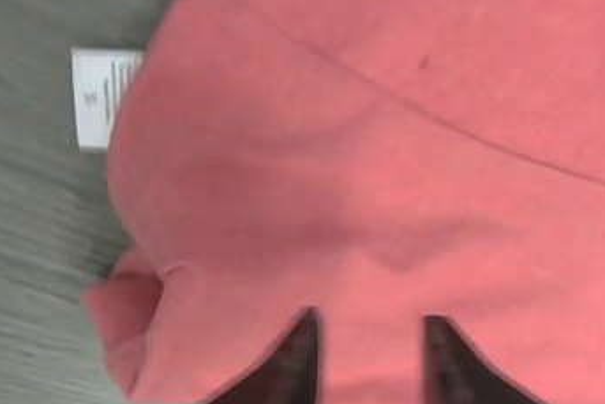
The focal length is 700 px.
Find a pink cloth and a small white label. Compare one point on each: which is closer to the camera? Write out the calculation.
Pink cloth: at (591, 87), depth ≈ 24.4 cm
Small white label: at (101, 71), depth ≈ 18.4 cm
Compare the depths: 18.4 < 24.4
Answer: small white label
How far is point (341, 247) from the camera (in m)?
0.225
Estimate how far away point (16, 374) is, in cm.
19.9
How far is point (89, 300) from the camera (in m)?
0.192
